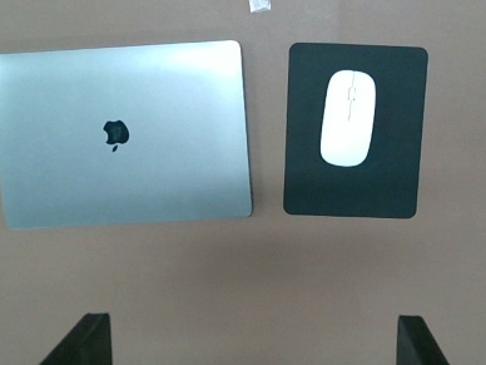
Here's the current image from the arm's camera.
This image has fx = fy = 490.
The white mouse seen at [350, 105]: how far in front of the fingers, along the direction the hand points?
Around 420 mm
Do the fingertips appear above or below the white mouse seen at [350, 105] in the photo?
Below
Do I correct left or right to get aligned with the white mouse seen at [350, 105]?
Right
